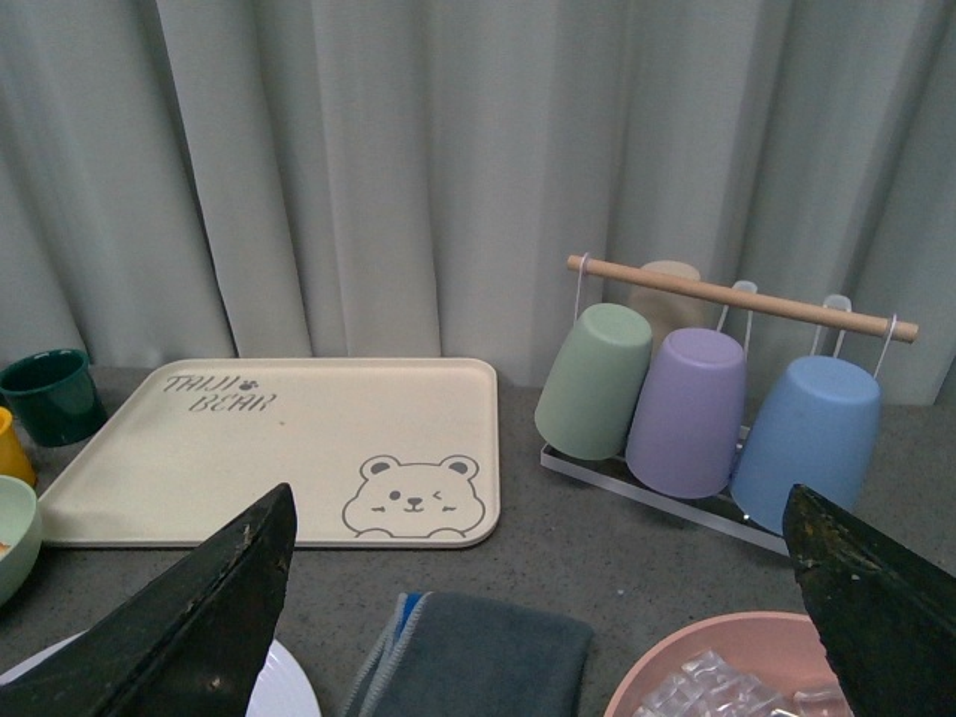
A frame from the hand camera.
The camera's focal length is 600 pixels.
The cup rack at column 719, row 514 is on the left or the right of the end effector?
right

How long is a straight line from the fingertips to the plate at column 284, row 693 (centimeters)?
31.3 centimeters

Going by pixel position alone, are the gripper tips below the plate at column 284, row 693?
no

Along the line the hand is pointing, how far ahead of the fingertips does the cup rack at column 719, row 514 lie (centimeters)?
27.2 centimeters

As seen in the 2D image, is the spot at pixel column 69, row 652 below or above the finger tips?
below

